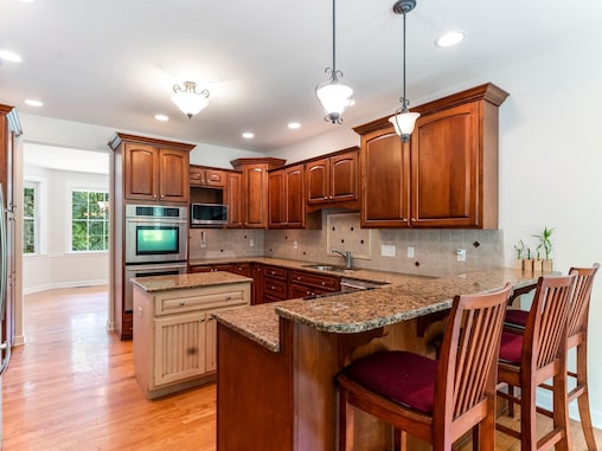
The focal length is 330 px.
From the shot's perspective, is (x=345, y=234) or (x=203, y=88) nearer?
(x=203, y=88)

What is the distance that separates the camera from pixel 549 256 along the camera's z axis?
8.78 feet

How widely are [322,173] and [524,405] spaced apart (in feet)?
10.3

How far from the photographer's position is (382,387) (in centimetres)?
127

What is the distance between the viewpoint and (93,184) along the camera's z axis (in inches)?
287

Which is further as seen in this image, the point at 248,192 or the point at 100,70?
the point at 248,192

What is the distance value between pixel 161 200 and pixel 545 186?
3.93 m

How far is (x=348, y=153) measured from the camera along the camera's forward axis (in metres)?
3.93

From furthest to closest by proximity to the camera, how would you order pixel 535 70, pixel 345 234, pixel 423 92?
pixel 345 234
pixel 423 92
pixel 535 70

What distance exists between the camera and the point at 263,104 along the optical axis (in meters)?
3.59

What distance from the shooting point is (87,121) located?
13.0ft

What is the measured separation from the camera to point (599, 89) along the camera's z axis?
247 centimetres

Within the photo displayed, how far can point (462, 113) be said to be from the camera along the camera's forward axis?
9.18 ft

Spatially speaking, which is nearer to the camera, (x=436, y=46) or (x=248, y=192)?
(x=436, y=46)

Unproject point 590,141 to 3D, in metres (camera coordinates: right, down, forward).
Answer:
(2.03, -0.60, 2.50)

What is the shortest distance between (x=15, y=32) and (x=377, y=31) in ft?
8.12

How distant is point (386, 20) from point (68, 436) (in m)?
3.44

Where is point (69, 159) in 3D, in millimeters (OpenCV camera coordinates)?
(-4755, -1362, 6369)

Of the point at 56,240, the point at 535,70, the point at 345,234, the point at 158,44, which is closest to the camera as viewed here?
the point at 158,44

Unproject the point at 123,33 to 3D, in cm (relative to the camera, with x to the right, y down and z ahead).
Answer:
(-123, -133, 217)

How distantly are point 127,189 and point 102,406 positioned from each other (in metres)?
2.37

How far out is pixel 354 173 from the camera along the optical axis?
3.88 meters

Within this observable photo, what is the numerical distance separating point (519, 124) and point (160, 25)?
9.31 ft
